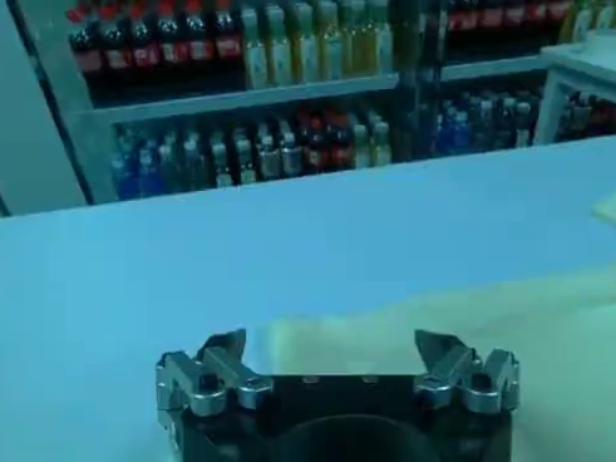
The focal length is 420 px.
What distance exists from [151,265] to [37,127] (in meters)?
1.728

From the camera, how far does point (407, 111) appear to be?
1232 millimetres

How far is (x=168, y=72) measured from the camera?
1144 mm

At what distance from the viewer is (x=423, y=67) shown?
1.135 m

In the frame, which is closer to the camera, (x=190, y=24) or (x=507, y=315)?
(x=507, y=315)

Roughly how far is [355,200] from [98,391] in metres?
0.300

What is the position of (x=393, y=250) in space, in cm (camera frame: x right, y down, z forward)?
(7.7, 1.8, 37.4)

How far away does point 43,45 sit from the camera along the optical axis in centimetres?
98.7

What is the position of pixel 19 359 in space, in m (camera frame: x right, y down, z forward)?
(-0.205, 0.091, 0.290)

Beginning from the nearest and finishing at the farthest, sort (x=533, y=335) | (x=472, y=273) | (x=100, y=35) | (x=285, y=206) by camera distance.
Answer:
(x=533, y=335), (x=472, y=273), (x=285, y=206), (x=100, y=35)

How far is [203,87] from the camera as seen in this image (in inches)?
45.22

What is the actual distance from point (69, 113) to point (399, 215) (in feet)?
3.292

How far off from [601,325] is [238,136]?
3.791 feet

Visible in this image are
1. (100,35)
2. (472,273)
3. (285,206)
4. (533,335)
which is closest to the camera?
(533,335)

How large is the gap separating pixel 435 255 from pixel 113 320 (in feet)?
0.888

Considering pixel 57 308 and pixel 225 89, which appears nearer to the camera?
pixel 57 308

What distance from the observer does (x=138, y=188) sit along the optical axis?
123.5 cm

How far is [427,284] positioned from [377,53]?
1.023m

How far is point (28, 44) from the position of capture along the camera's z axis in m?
0.943

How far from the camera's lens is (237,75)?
46.74 inches

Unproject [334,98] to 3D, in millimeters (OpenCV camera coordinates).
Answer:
(89, -446, 1404)

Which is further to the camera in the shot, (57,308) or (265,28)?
(265,28)

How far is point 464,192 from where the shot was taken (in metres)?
0.455
